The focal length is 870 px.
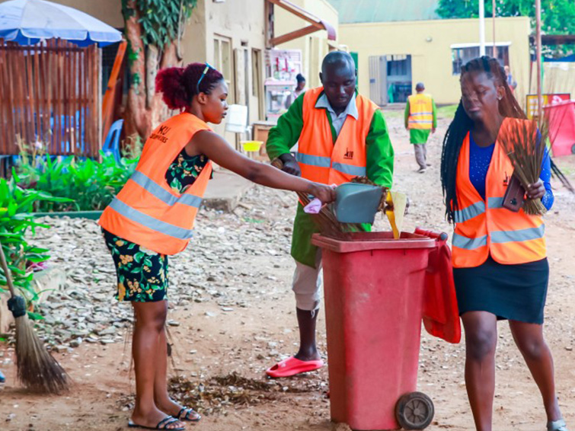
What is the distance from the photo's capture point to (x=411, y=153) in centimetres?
1997

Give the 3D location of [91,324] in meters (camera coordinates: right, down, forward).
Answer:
(-1.31, 0.73, 5.84)

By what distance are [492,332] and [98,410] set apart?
198cm

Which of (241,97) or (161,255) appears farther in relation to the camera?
(241,97)

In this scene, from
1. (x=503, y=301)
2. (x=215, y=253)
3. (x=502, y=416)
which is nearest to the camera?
(x=503, y=301)

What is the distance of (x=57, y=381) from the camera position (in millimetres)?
4487

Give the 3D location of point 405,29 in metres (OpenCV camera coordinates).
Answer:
(5.28, -8.33, 38.88)

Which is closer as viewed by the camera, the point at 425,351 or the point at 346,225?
the point at 346,225

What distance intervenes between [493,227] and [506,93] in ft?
1.97

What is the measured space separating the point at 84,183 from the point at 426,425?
5.72 metres

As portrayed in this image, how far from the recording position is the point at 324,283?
158 inches

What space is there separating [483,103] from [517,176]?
345 mm

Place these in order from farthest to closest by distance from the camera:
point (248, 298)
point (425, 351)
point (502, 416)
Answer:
point (248, 298)
point (425, 351)
point (502, 416)

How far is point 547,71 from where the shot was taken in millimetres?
3883

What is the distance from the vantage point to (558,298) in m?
6.88

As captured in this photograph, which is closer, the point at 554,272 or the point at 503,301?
the point at 503,301

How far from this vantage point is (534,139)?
3.57 m

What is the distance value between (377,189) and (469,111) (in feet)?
1.70

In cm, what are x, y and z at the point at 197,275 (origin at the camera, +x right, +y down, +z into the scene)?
(-75, 50, 734)

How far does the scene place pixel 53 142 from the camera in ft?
33.6

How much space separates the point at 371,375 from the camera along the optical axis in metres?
3.84

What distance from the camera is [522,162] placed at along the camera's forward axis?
3544mm

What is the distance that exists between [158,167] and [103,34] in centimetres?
782
